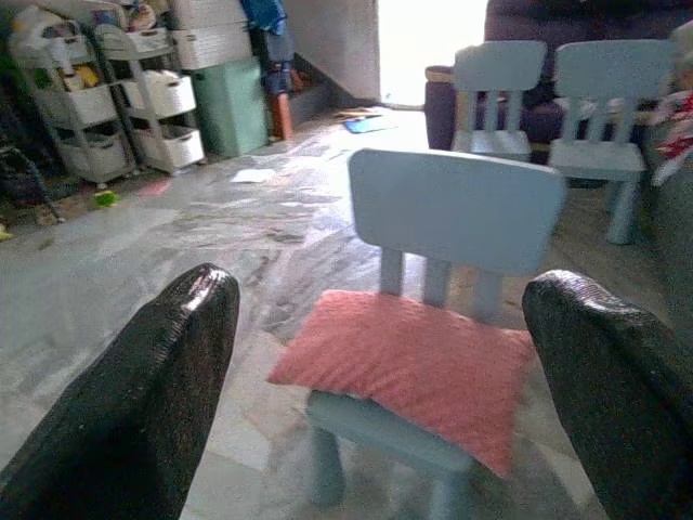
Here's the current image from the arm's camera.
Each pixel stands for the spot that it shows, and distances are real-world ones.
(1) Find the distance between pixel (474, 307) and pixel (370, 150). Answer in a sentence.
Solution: The direct distance between pixel (474, 307) and pixel (370, 150) works out to 331 mm.
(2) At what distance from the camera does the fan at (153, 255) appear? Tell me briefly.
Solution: I can't find the fan in this picture.
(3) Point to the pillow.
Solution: (417, 364)
